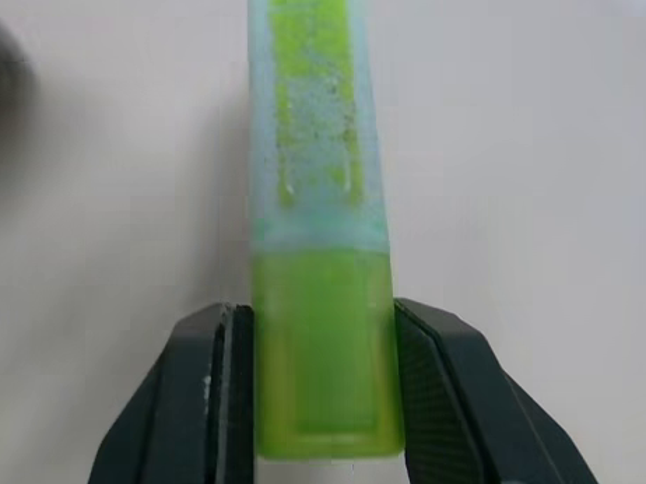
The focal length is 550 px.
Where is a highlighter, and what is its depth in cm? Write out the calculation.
Pixel: (320, 228)
Edges: (252, 200), (383, 193)
Span in the image = sqrt((383 - 252)^2 + (200 - 193)^2) = 131 px
Physical span: about 2.3 cm
Distance from the camera = focal length * physical span / span in the image = 550 * 2.3 / 131 = 9.7 cm
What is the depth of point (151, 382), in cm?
7.0
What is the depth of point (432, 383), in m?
0.073
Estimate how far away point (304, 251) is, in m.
0.091
